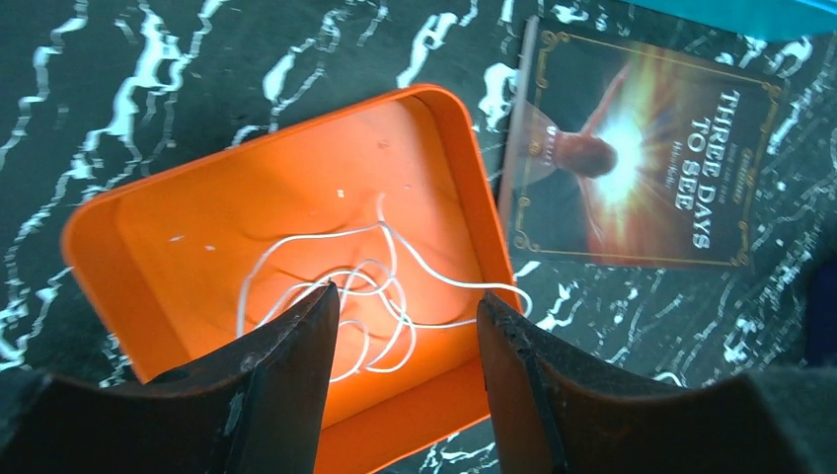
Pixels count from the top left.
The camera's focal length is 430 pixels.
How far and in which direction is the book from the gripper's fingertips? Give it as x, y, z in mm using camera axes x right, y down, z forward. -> (155, -93, 132)
